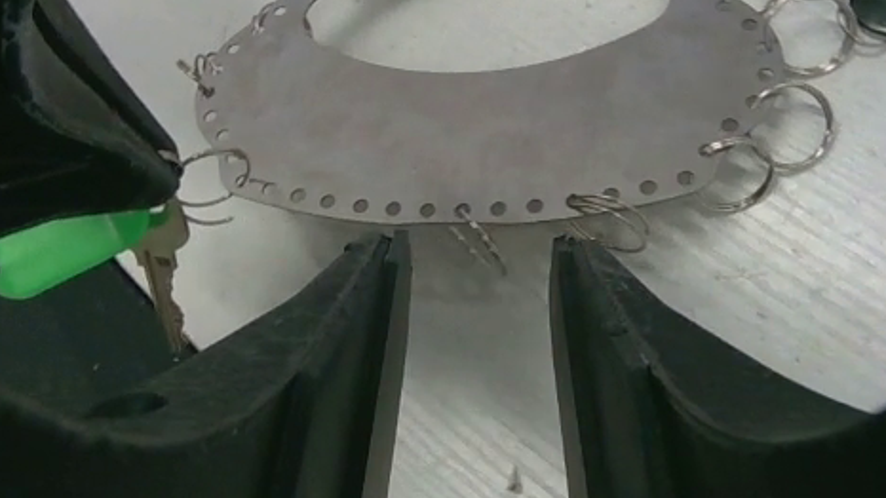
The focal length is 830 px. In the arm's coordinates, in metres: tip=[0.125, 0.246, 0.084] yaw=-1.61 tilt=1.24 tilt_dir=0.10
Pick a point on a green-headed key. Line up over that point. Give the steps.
Green-headed key: at (54, 251)
Where the gripper would land: (602, 316)
Offset right in the picture ≈ -0.127 m
Offset up in the picture ≈ 0.014 m
Picture right, in the arm's axes = (cos(yaw), sin(yaw)) = (cos(-1.61), sin(-1.61)) = (-0.039, -0.999)
Picture up, in the arm's axes = (-sin(yaw), cos(yaw)) = (0.999, -0.039)
Move = offset right × picture right + offset up × picture up = -0.127 × (-0.039, -0.999) + 0.014 × (0.999, -0.039) = (0.019, 0.126) m
Target = tip + move = (0.125, 0.246) + (0.019, 0.126) = (0.144, 0.372) m
Distance to move = √(0.019² + 0.126²) = 0.127 m
Already lined up (within 0.02 m)? 0.127 ≥ 0.02, so no
